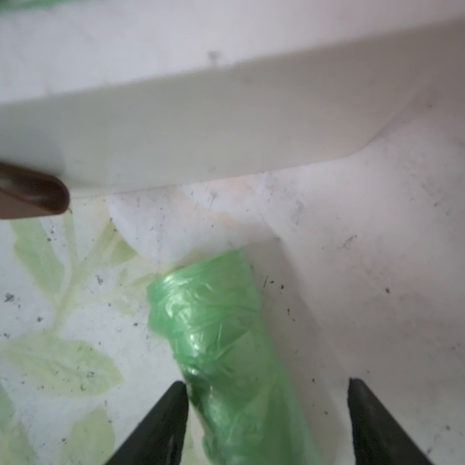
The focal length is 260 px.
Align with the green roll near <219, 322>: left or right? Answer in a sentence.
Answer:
The green roll near <219, 322> is positioned to the gripper's left.
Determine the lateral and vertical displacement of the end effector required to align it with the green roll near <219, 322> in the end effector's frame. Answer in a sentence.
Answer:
In the gripper's own frame, pointing the fingers straight at the green roll near <219, 322> calls for a shift of 1.7 cm left and 2.4 cm up.
